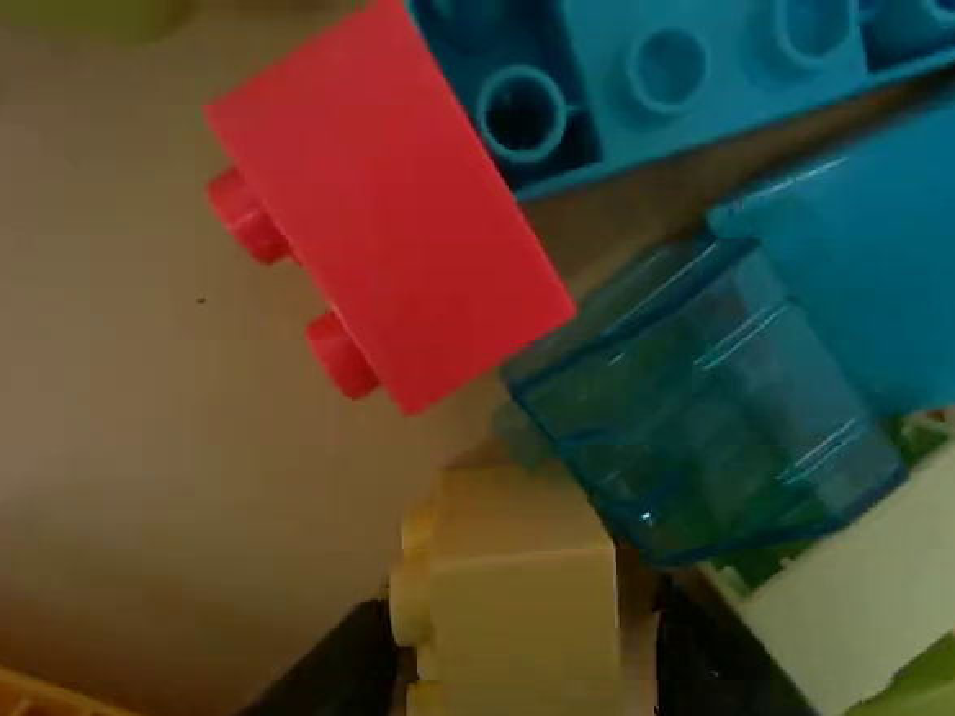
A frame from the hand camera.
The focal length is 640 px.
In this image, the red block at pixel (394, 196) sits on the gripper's left.
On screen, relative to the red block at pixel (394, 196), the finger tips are lower.
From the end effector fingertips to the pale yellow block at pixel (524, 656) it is 3 cm.
